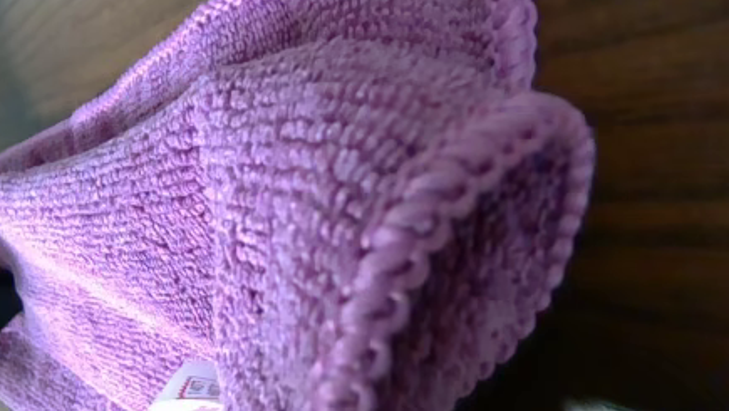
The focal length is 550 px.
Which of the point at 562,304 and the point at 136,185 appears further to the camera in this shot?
the point at 136,185

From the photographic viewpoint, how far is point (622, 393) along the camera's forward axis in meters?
0.064

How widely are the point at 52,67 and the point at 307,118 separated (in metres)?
0.135

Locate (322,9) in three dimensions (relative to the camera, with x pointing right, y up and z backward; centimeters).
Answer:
(-0.6, 2.9, -8.2)

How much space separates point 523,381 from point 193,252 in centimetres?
6.3

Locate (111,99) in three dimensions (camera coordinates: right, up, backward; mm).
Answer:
(-63, 26, -130)

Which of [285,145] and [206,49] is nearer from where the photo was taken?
[285,145]

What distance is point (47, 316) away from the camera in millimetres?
197

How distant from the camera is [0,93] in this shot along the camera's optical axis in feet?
0.680

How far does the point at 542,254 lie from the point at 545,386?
0.063 feet

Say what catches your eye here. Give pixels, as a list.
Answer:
- small white tag (188, 395)
- cloth (317, 212)

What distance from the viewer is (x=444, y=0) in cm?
7.0

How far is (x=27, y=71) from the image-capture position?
180mm

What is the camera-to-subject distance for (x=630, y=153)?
58mm

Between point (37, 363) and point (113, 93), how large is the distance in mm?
154

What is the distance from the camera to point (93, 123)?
0.139 meters

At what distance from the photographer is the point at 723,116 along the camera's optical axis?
5.3 centimetres

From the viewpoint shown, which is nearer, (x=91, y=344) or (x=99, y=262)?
(x=99, y=262)
